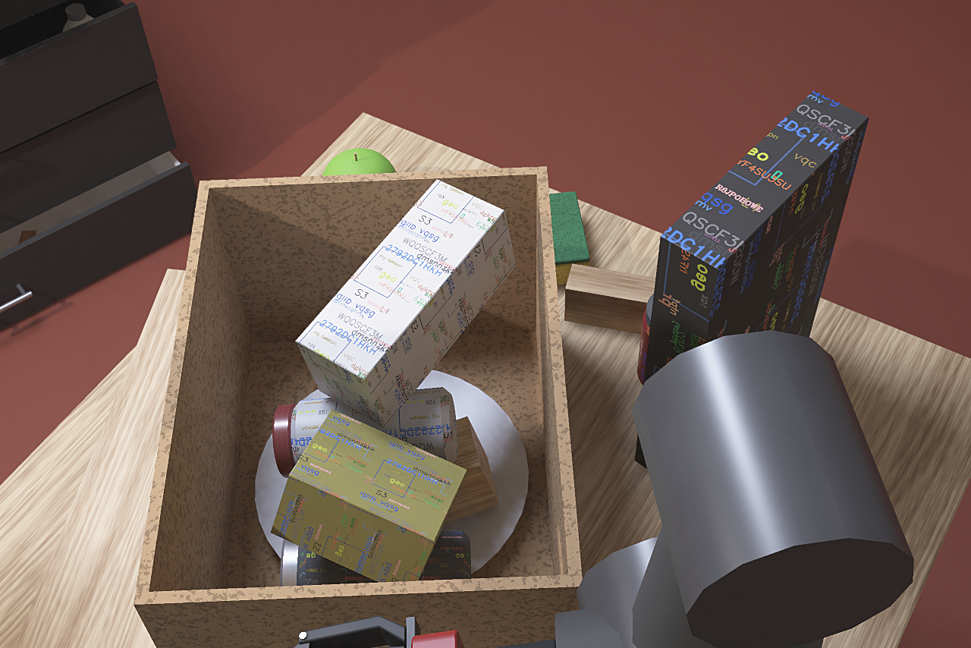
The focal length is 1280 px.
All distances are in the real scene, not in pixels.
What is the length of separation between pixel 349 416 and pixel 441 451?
8.1cm

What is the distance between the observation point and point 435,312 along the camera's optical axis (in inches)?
39.30

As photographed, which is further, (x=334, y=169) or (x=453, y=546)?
(x=334, y=169)

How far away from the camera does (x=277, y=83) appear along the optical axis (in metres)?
2.61

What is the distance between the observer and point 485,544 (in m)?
1.10

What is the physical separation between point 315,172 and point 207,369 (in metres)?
0.42

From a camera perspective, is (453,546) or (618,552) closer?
(618,552)

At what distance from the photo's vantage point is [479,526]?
3.651 ft

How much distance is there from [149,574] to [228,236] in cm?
37.4

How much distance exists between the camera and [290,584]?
3.268 feet

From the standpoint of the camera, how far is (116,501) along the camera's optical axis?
45.62 inches

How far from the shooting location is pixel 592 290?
1239mm

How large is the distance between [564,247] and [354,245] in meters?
0.24

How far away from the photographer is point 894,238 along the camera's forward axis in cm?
229.8

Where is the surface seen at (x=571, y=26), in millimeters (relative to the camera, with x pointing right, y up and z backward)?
(182, 628, -2701)

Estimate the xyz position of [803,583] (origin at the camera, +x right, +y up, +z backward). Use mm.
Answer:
(144, -118, -578)

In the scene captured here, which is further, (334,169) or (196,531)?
(334,169)

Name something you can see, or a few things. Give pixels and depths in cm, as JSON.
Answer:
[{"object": "box", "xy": [367, 500], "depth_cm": 92.1}]
